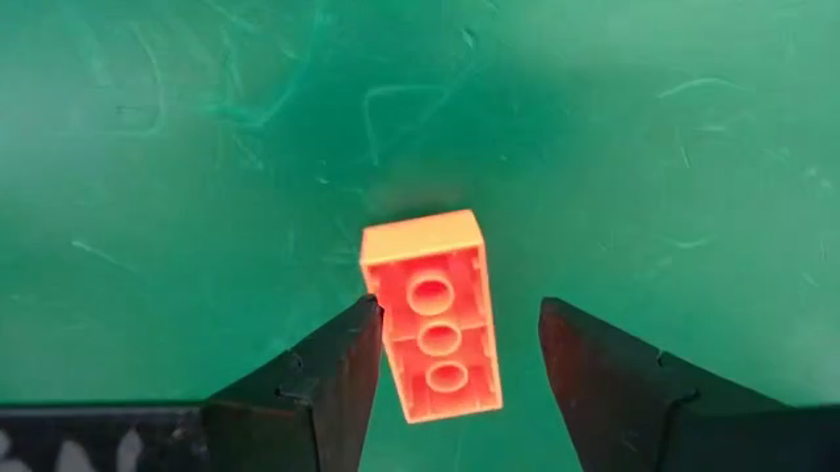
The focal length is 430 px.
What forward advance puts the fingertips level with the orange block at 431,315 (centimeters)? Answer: 0.7
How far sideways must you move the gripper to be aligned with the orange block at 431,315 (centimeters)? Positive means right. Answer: -0.8
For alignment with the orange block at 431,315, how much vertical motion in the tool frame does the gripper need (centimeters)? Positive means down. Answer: 0.4
